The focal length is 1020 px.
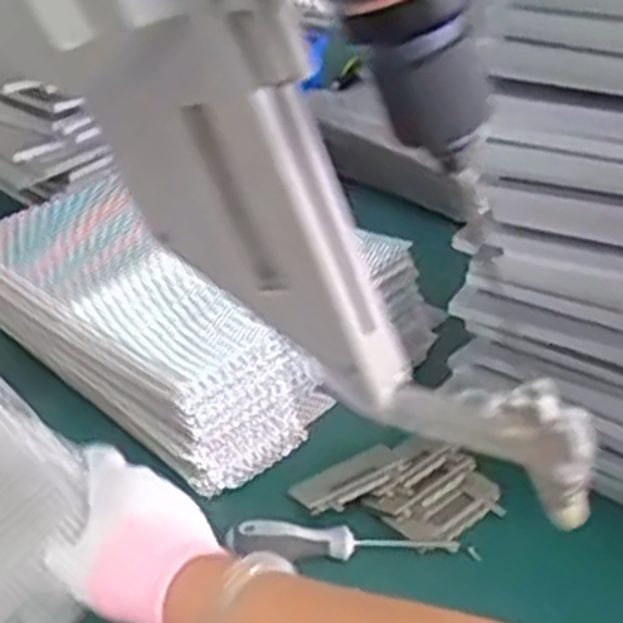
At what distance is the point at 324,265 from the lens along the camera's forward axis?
30.1cm

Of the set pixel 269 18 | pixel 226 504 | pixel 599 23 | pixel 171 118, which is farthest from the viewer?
pixel 226 504

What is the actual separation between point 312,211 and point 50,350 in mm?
633

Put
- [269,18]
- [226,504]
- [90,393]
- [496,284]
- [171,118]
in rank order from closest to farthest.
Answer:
[269,18]
[171,118]
[496,284]
[226,504]
[90,393]

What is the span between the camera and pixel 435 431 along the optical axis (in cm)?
32.9

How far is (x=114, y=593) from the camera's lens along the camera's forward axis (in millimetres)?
554

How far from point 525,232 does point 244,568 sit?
0.855 ft

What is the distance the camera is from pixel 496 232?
635 mm

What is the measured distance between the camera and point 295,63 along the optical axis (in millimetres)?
271

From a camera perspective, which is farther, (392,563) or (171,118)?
(392,563)

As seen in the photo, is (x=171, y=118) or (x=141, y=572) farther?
(x=141, y=572)

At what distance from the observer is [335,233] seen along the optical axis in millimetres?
304

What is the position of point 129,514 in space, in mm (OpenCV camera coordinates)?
(-106, 118, 587)

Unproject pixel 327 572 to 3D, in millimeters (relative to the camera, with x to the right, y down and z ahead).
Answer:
(11, 180, 706)

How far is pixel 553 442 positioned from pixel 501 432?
0.016m

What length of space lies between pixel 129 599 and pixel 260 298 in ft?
0.942

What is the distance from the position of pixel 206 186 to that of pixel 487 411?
11.0 cm

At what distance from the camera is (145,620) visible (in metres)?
0.539

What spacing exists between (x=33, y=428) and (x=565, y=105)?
444 mm

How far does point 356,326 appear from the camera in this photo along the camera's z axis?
0.313 metres

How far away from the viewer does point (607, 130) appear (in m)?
0.572

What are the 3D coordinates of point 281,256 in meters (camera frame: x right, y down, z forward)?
(-0.009, -0.017, 0.308)

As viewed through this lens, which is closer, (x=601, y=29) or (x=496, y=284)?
(x=601, y=29)
